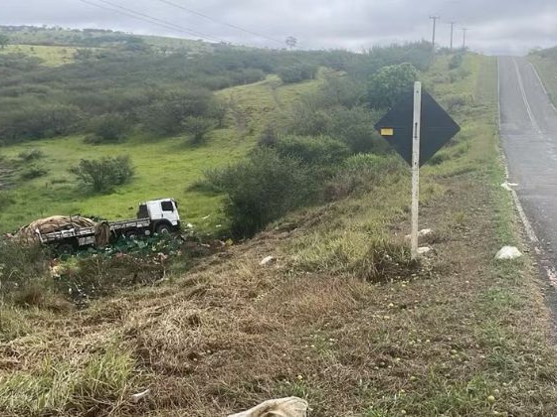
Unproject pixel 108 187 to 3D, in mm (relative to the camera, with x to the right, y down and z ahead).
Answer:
(-10158, -1281, 33676)

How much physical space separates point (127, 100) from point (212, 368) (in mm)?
59463

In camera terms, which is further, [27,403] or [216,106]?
[216,106]

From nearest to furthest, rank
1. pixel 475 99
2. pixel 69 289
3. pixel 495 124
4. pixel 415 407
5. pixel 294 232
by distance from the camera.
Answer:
pixel 415 407
pixel 69 289
pixel 294 232
pixel 495 124
pixel 475 99

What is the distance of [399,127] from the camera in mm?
7690

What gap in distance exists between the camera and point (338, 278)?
736 cm

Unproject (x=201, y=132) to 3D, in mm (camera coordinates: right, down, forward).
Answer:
(-6612, -6527, 48308)

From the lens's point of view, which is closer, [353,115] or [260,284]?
[260,284]

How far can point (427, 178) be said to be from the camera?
1819 cm

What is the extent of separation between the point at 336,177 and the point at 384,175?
2.96 m

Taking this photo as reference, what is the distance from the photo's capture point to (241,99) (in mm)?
63584

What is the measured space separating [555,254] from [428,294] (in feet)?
10.9

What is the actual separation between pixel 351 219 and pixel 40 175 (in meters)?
31.2

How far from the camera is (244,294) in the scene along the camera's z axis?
7402 millimetres

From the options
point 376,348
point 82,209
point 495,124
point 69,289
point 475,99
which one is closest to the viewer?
point 376,348

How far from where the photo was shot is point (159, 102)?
185 feet

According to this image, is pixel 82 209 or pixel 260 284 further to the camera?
pixel 82 209

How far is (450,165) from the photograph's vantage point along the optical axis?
21241mm

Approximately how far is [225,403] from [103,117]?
55.0 metres

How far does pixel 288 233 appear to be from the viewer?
16.2 m

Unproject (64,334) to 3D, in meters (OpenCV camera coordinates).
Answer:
(-2.35, 1.38, 6.15)

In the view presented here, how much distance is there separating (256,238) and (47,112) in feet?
149

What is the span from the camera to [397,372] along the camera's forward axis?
4722 millimetres
